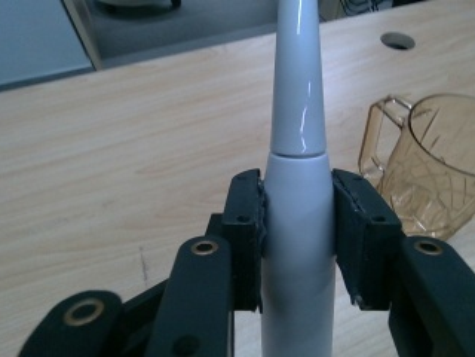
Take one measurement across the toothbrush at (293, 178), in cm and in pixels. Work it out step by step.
True size ≈ 1.9 cm
Edge pixels: (264, 178), (331, 178)
Size in pixels = 331 - 264 = 67 px
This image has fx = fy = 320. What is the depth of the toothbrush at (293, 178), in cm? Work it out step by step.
Distance = focal length * true size / size in pixels = 320 * 1.9 / 67 = 9.1 cm
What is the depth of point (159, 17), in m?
1.586
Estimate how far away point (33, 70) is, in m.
1.174
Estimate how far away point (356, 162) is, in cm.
31.8
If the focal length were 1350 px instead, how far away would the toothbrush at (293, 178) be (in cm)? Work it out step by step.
Distance = focal length * true size / size in pixels = 1350 * 1.9 / 67 = 38.3 cm
